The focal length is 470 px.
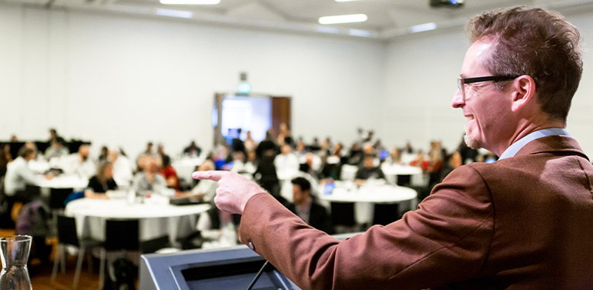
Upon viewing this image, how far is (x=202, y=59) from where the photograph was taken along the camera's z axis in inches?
538

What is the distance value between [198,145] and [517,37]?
1336 centimetres

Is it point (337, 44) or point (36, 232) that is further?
point (337, 44)

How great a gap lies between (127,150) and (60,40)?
10.7 feet

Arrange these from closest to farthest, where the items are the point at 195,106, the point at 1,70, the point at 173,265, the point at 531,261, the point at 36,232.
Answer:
the point at 531,261, the point at 173,265, the point at 36,232, the point at 1,70, the point at 195,106

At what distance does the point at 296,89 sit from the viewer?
14.9 metres

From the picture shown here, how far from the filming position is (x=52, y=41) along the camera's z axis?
1193cm

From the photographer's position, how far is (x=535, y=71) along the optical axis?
0.75 metres

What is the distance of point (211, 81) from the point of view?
13797 millimetres

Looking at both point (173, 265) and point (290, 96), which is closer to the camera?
point (173, 265)

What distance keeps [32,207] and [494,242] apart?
16.5 feet

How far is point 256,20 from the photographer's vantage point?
529 inches

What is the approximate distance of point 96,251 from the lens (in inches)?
201

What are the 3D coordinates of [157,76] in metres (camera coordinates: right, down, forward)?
(-3.87, -1.90, 13.15)

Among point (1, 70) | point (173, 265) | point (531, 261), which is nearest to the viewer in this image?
point (531, 261)

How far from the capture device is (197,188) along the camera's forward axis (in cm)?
669

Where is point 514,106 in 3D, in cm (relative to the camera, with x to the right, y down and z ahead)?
(36, -6, 78)

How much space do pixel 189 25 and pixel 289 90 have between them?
11.7 ft

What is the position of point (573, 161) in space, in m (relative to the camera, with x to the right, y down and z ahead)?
(0.44, 0.03, 0.75)

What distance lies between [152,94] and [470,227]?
43.5ft

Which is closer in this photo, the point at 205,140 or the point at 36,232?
the point at 36,232

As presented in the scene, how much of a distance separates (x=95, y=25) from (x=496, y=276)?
43.9 feet

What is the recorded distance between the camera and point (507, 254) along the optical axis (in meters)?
0.66
